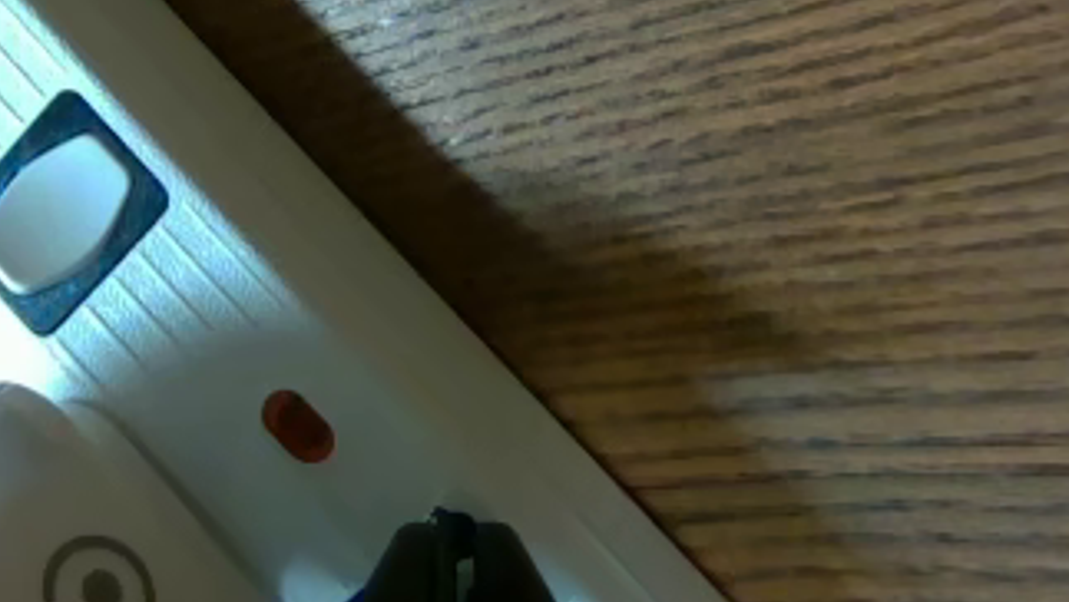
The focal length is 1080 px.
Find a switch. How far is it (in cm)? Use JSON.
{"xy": [47, 229], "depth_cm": 10.7}
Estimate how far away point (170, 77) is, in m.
0.108
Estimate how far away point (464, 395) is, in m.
0.105
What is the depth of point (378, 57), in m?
0.107
